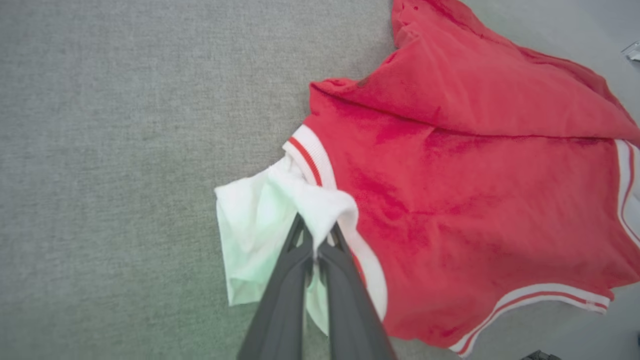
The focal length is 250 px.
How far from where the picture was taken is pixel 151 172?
0.465 feet

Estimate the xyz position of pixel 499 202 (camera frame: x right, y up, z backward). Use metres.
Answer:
(0.137, -0.022, -0.183)

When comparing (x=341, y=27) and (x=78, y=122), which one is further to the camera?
(x=341, y=27)

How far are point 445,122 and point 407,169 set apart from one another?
0.157ft

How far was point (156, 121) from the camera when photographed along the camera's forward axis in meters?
0.152

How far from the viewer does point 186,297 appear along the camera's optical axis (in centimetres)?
13.0

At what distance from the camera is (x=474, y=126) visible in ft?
0.619

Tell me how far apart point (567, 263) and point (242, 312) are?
9.42 inches

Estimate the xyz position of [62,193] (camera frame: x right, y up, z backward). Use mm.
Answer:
(-140, -11, -128)

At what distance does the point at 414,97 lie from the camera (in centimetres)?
17.0

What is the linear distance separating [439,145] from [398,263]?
0.317 feet

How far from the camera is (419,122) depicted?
0.181 m

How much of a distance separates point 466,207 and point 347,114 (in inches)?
4.29

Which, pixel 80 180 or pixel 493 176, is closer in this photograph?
pixel 80 180

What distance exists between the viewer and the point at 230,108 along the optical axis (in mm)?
165

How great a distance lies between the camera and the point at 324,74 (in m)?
0.191

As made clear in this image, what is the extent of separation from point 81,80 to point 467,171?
0.902 ft

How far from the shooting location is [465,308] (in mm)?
152

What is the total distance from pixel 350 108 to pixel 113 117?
0.151 metres

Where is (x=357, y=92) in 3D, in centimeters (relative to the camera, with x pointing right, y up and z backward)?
(2.7, 5.5, -16.8)

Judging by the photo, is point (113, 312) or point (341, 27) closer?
point (113, 312)
